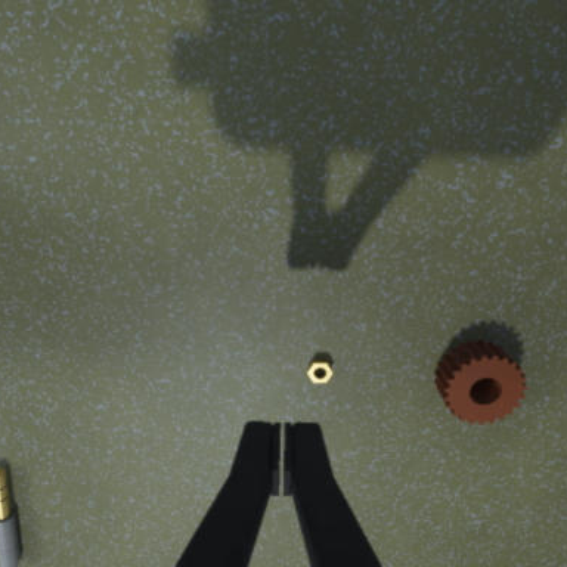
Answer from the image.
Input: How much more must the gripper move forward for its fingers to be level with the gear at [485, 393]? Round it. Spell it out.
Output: five centimetres
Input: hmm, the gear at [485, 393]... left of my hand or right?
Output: right
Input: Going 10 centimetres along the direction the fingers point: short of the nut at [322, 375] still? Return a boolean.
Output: false
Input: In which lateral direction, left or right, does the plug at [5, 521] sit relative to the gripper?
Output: left
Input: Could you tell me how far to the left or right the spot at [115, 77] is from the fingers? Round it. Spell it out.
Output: six centimetres to the left
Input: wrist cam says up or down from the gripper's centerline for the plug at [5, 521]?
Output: down
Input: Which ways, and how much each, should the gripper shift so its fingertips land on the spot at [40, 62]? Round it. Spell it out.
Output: nine centimetres to the left, twelve centimetres up, six centimetres forward
